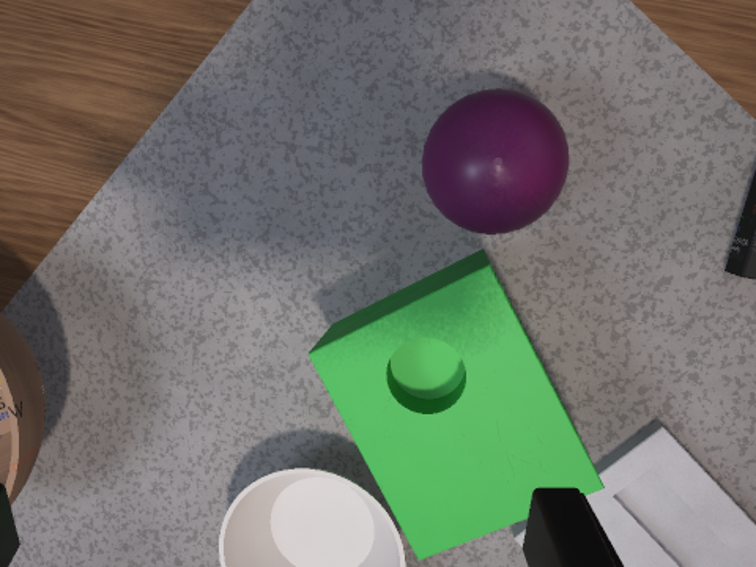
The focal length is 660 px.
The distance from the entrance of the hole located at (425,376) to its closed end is 18 millimeters.
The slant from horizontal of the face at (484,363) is 0 degrees.
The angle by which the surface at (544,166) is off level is 37 degrees.
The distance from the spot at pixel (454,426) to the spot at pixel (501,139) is 109 millimeters.
